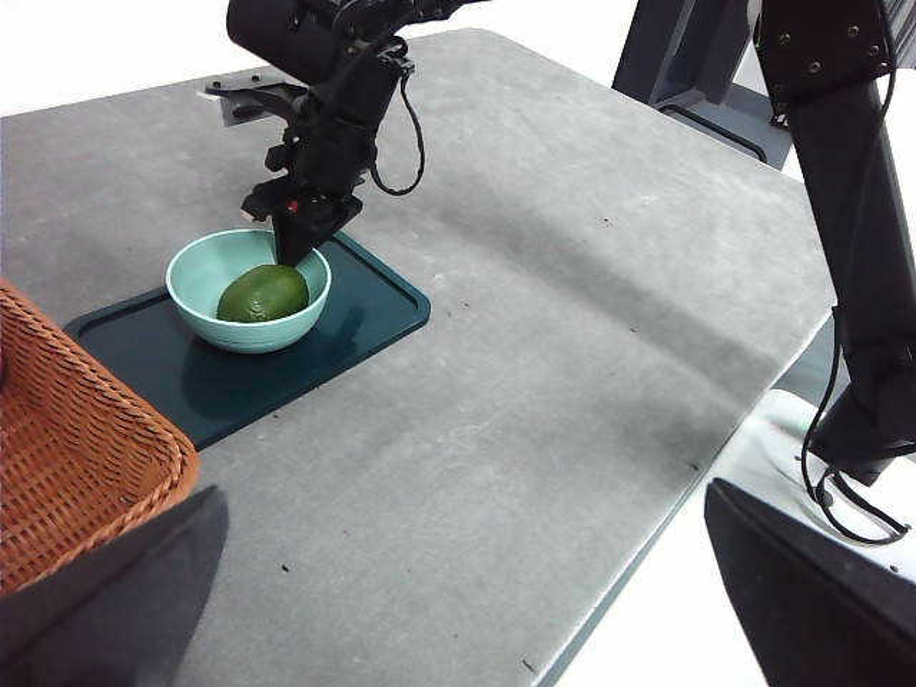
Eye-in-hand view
Question: Panning which way, left or right, would carry the avocado out of view before it ever reaches the centre?
Answer: Right

Question: If we cropped this photo down to only its left half, would the part of the wicker basket near (93, 464) still be in it?
Answer: Yes

Question: Which way should the gripper move sideways to bump into the avocado, left or right, from the camera's view?
Answer: Left

